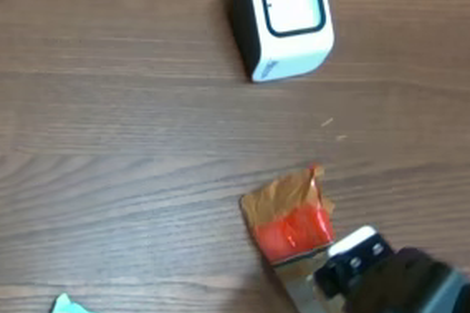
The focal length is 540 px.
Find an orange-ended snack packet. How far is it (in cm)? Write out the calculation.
Position in the image: (288, 207)
Endpoints: (279, 179), (305, 253)
Apparent span = √((305 - 279)² + (253 - 179)²) = 78 px
Actual span ≈ 7.6 cm
Distance from the camera = focal length · actual span / apparent span = 540 · 7.6 / 78 = 52.6 cm
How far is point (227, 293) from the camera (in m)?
0.524
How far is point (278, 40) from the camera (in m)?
0.562
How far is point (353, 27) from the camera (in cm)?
67.1
